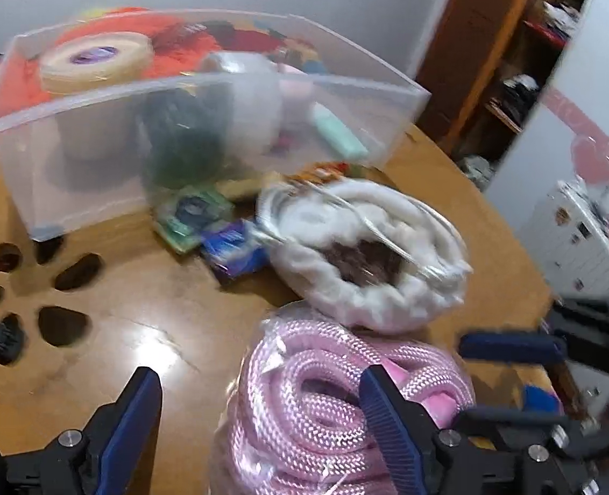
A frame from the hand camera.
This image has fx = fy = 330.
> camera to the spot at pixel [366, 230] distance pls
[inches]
5.3 inches.
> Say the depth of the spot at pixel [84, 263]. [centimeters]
13.0 centimeters.
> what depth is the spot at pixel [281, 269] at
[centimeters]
13.4 centimeters.
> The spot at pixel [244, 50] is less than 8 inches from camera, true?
No.
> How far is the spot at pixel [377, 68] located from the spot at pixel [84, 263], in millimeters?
238 millimeters.
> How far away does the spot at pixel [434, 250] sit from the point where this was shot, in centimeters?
13.6 centimeters.
